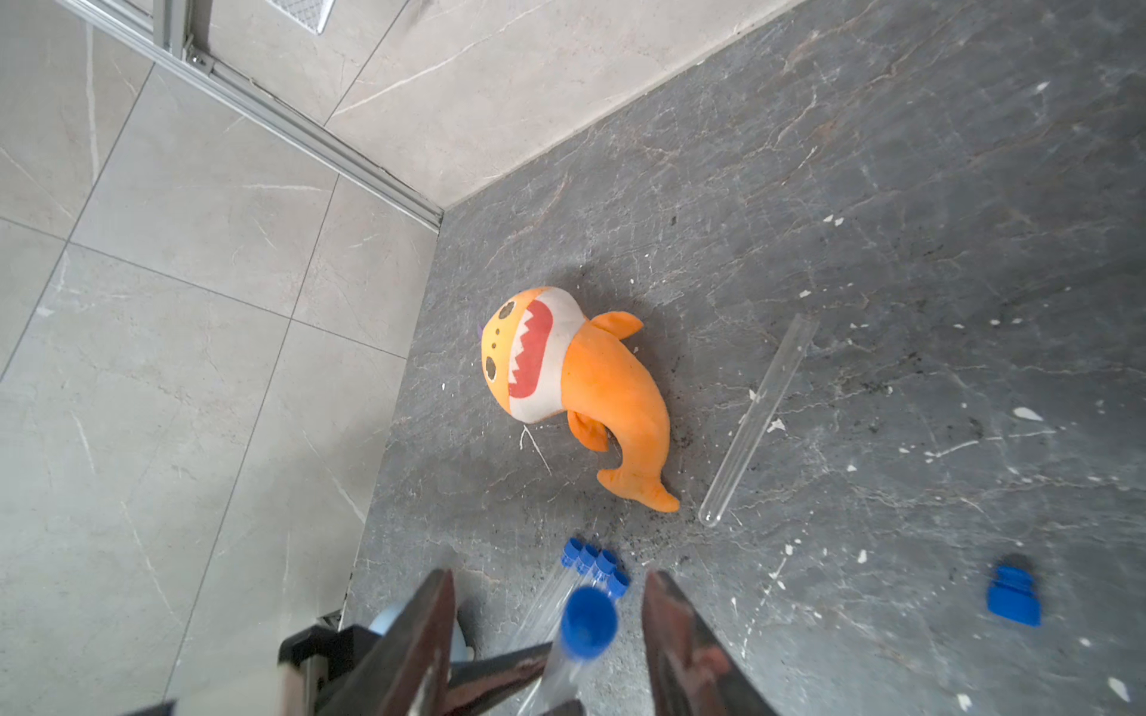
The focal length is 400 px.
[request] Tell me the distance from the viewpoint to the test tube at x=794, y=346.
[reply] 276mm.
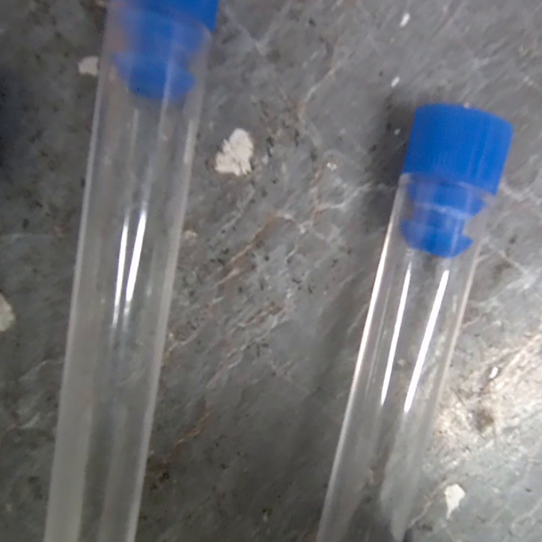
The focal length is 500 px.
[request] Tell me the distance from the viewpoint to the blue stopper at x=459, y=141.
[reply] 79mm.
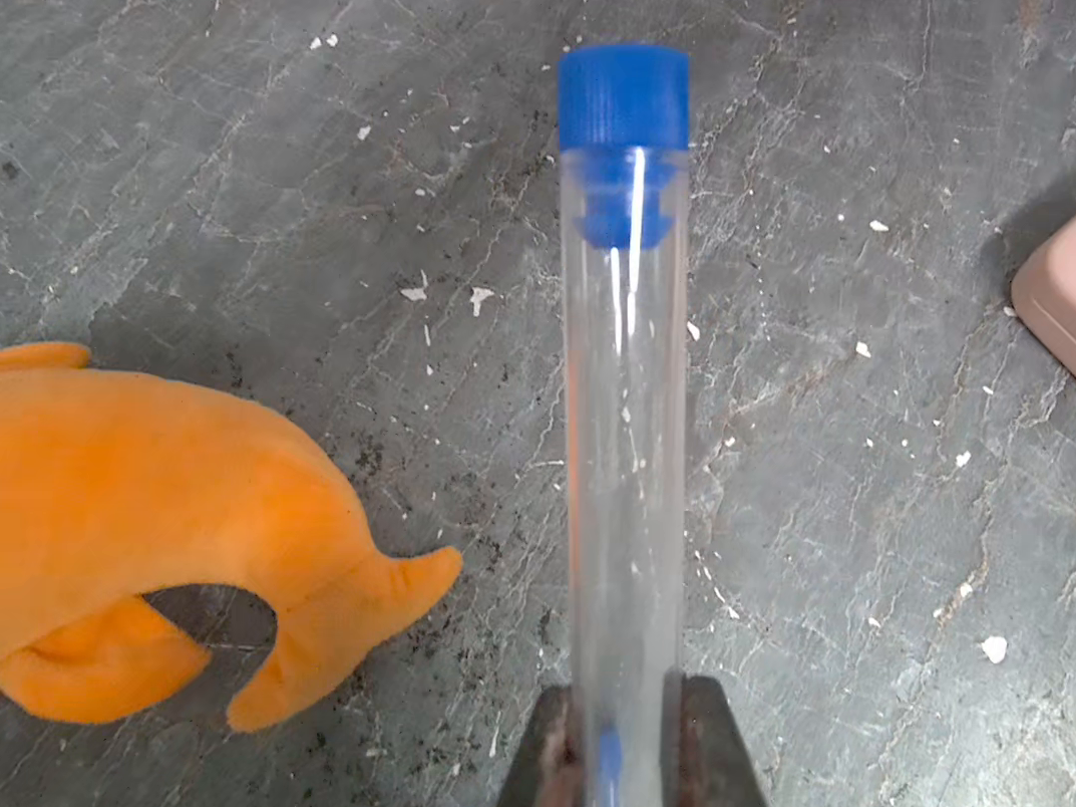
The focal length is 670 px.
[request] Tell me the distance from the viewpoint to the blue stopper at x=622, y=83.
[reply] 76mm.
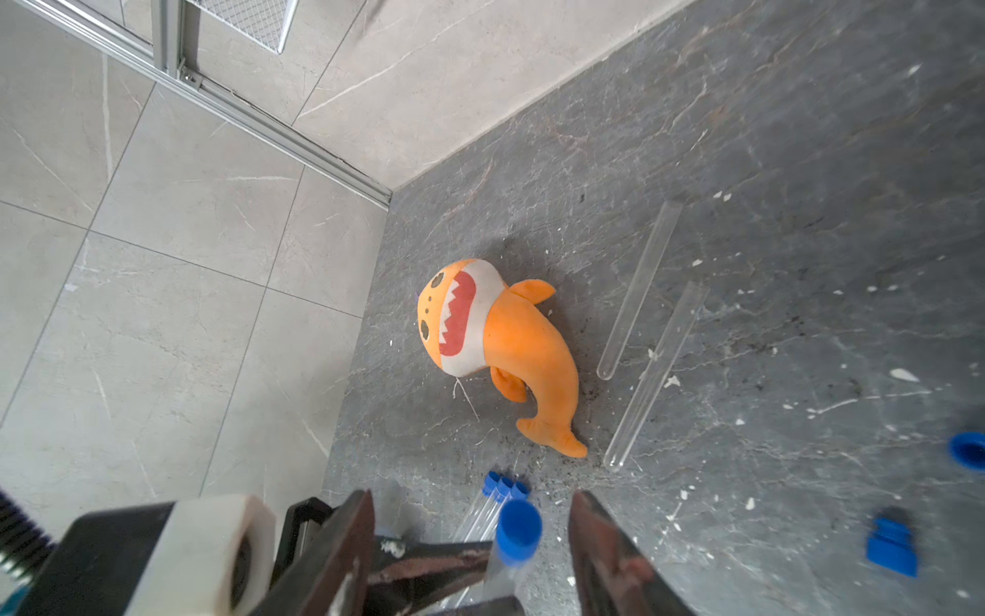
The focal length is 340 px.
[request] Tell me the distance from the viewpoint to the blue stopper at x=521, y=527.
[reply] 121mm.
